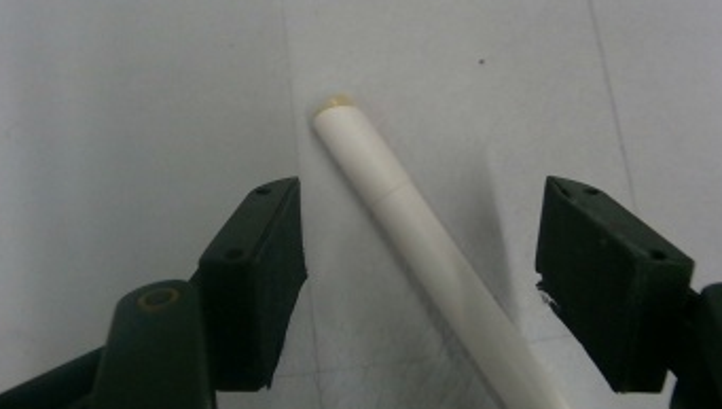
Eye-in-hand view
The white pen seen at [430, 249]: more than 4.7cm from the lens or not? yes
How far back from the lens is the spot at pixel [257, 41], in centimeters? 12.9cm
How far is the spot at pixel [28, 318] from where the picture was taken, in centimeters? 11.8cm
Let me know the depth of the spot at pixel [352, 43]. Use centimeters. 13.0cm
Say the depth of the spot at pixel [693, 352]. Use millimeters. 63mm
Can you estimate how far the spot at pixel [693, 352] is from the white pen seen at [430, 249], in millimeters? 58mm
